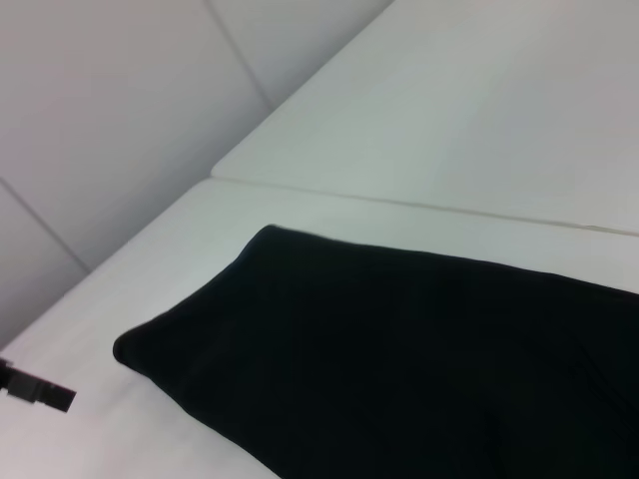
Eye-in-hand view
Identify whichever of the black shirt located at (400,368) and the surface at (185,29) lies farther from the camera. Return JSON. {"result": "surface at (185,29)"}
